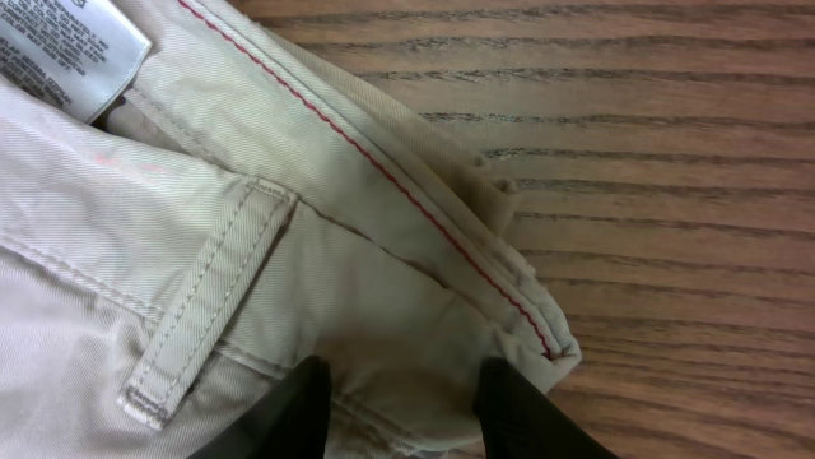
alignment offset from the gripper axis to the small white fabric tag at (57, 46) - 9.6 centimeters to the left / 7.0 centimeters up.
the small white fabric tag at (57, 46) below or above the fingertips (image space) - Above.
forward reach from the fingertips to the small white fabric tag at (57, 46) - 5.1 centimeters.
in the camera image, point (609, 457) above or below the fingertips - Below.
